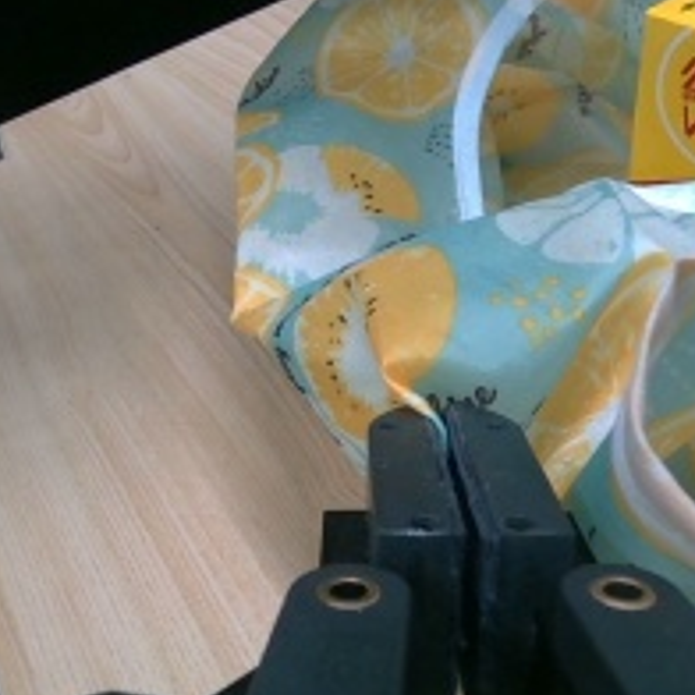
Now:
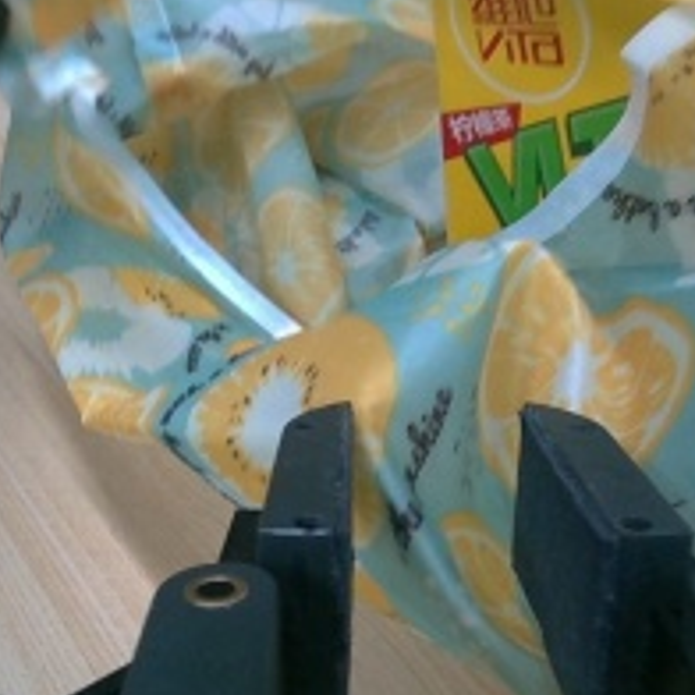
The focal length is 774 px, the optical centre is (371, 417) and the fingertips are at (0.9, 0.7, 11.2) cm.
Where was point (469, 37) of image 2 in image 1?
[674, 110]
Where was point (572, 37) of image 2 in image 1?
out of view
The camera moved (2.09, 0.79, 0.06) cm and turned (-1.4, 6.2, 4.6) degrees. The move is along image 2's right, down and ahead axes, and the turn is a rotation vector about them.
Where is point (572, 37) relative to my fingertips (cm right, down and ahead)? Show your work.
Same point in image 1: out of view, so can't triangulate
Estimated depth ≈ 14.9 cm
Right of the camera = (x - centre x) * depth / focal length = (572 - 371) * 14.9 / 774 = 3.9 cm
Down from the camera = (y - centre y) * depth / focal length = (37 - 417) * 14.9 / 774 = -7.3 cm
Offset = (right, down, depth) - fingertips = (3.9, -7.3, 14.9) - (0.9, 0.7, 11.2) = (3.0, -8.0, 3.7) cm
Between the fingers? no
